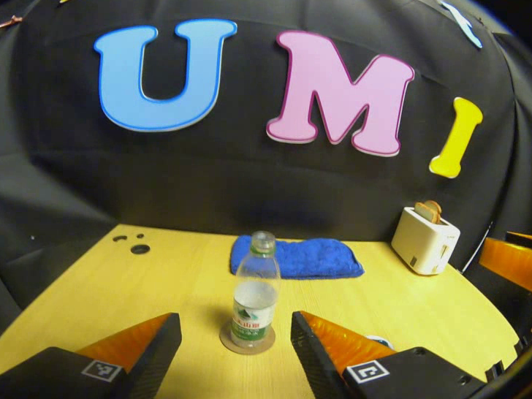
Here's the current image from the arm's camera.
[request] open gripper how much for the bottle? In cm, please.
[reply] 5.3
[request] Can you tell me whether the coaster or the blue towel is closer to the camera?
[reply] coaster
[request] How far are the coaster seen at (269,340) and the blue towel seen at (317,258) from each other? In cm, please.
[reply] 29.4
